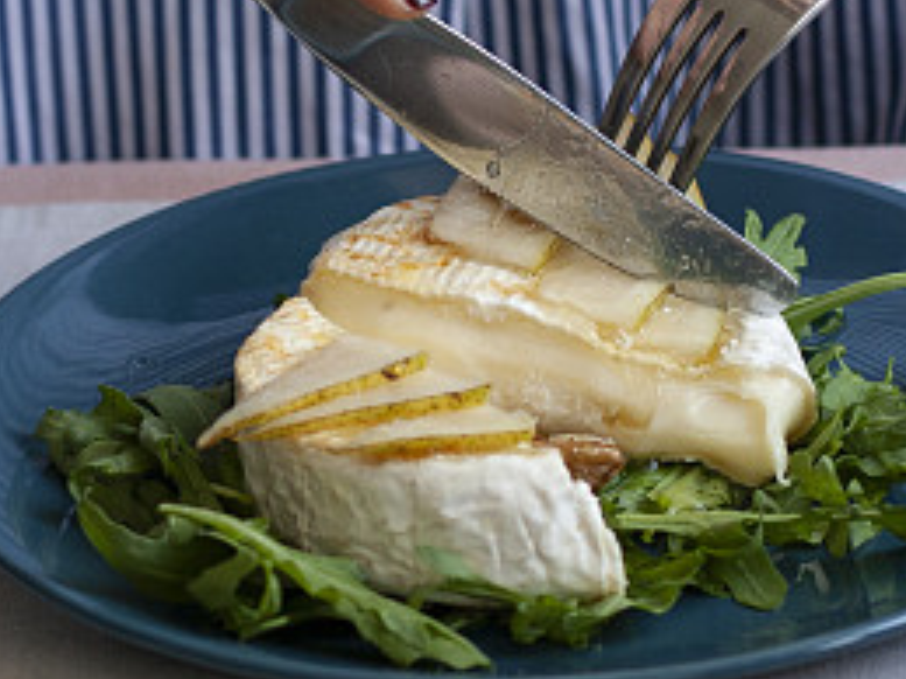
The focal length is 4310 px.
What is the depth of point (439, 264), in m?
0.78
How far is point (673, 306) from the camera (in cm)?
78.0
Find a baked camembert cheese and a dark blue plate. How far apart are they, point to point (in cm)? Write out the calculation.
Baked camembert cheese: at (494, 397), depth ≈ 76.9 cm
Dark blue plate: at (267, 253), depth ≈ 84.2 cm
Offset in the image plane ≈ 5.4 cm
Depth offset = 84.2 − 76.9 = 7.3 cm
Straight-line distance = √(offset in the image plane² + depth offset²) = √(5.4² + 7.3²) = 9.1 cm
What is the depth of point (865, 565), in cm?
72.5
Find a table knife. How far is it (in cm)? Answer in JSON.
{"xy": [407, 68], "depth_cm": 79.6}
